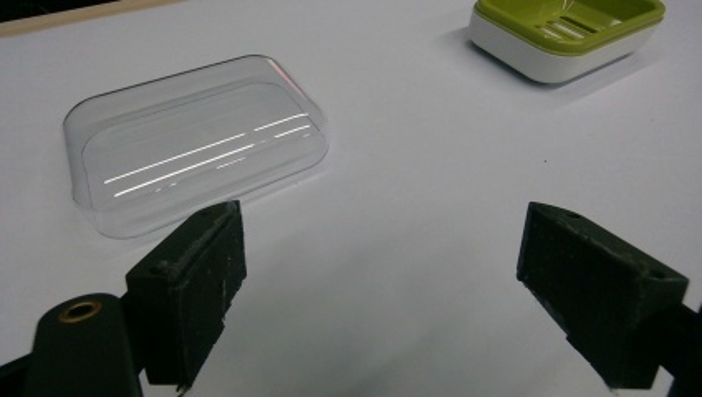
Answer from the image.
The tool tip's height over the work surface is 0.058 m.
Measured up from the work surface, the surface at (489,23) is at 0.028 m.
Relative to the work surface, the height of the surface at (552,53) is 0.029 m.
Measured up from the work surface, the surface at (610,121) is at 0.000 m.
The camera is 0.151 m above the work surface.
